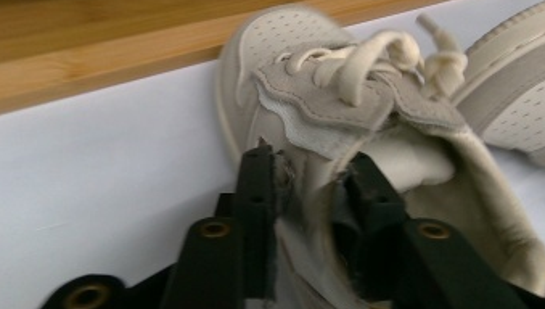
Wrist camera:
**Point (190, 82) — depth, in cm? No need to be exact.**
18 centimetres

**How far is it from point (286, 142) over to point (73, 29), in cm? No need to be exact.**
14 centimetres

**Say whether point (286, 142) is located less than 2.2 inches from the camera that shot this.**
no

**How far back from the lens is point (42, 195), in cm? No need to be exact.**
14 centimetres

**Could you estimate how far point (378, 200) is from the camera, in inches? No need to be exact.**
3 inches

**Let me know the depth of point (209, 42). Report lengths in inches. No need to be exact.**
7 inches

